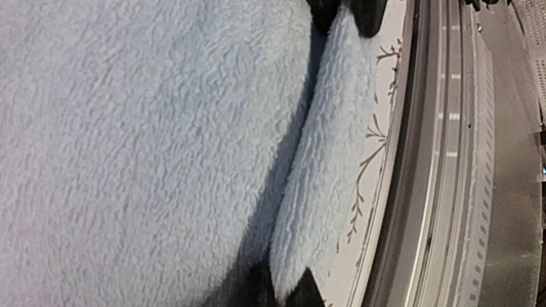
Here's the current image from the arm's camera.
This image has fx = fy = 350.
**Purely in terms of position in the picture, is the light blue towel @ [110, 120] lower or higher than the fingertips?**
higher

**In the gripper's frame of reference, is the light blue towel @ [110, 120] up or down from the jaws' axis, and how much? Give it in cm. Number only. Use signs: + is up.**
5.4

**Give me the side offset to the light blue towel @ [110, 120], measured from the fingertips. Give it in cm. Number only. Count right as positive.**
-3.7

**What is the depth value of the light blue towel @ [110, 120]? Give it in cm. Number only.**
7.0

